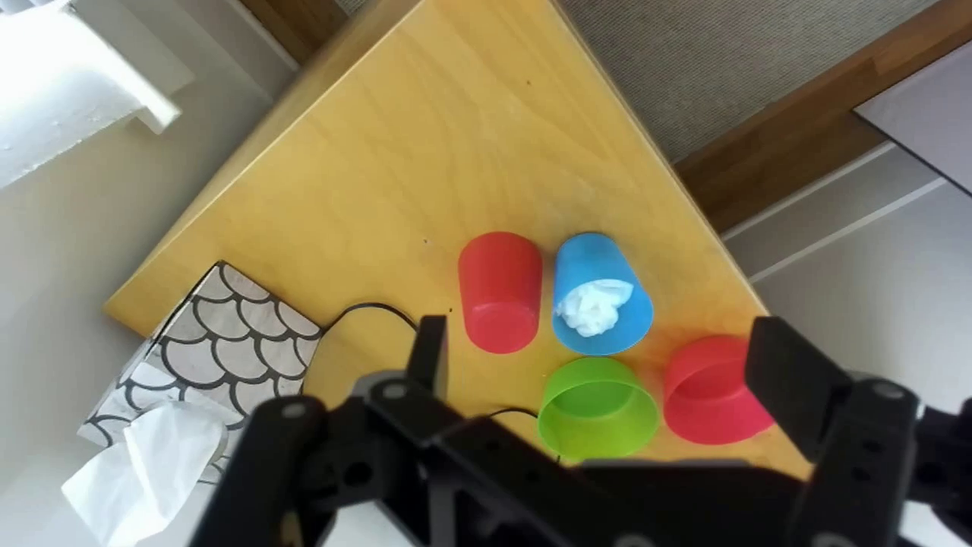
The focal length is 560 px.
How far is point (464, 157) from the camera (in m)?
0.435
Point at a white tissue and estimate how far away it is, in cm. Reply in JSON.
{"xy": [163, 460], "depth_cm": 37.6}
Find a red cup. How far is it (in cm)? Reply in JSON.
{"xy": [501, 277], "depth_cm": 43.0}
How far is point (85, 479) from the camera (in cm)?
37.4
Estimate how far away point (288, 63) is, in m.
1.118
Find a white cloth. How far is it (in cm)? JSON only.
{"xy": [594, 308], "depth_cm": 44.7}
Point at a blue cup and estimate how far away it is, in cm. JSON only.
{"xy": [588, 254], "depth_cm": 43.3}
